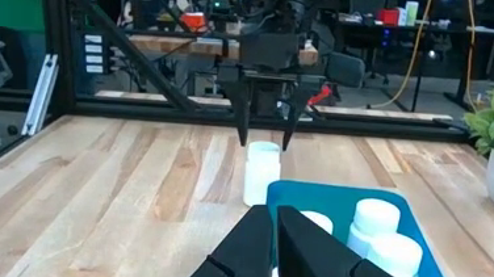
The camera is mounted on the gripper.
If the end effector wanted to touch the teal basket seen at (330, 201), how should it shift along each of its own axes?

right: 7.0 centimeters, down: 12.5 centimeters, forward: 26.6 centimeters

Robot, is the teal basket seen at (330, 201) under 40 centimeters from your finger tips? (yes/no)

yes

